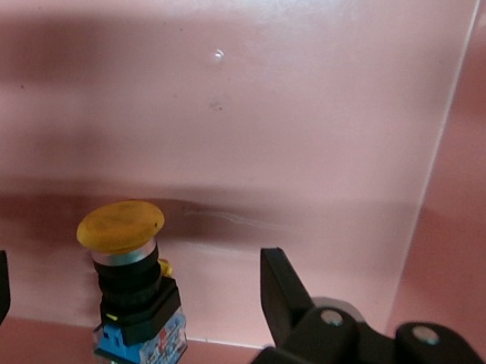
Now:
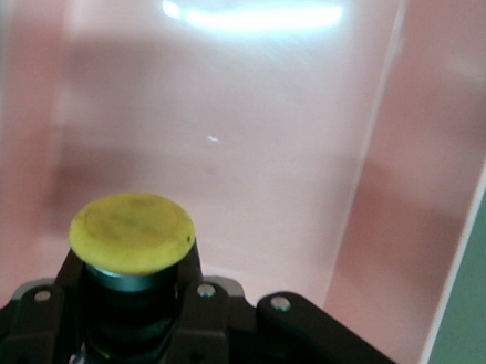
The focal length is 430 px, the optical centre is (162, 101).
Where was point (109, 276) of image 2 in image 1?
moved
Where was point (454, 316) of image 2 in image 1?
out of view
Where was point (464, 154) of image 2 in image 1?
out of view
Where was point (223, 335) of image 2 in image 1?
on the gripper
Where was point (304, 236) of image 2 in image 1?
[367, 201]
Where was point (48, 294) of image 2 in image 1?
on the gripper
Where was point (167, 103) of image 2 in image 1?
[148, 0]
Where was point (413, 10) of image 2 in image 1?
out of view
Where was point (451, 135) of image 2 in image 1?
out of view
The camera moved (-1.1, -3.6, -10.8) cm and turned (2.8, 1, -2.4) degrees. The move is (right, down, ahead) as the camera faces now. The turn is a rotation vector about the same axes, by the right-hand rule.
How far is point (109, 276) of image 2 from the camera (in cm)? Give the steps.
Match in image 1: it moved, so can't triangulate
Estimated depth: about 12.1 cm
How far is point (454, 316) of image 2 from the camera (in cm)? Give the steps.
Match in image 1: out of view, so can't triangulate
Estimated depth: about 31.9 cm
